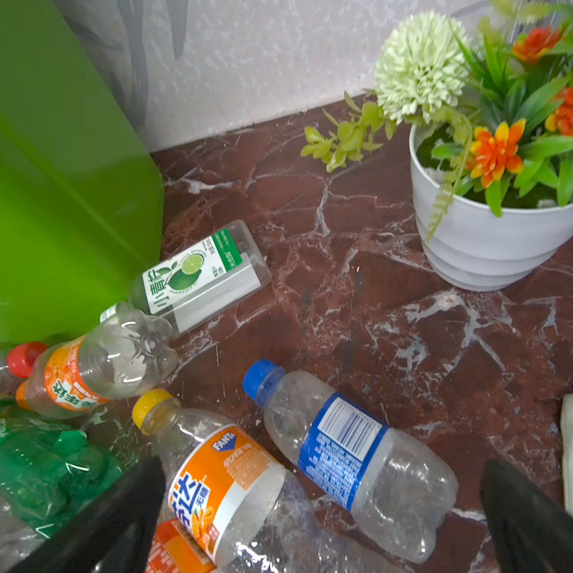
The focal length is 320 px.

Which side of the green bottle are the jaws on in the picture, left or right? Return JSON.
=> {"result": "right"}
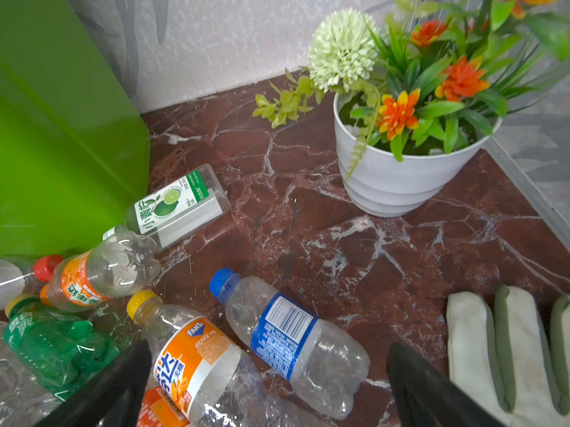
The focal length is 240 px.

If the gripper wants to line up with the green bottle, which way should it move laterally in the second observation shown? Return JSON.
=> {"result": "left"}
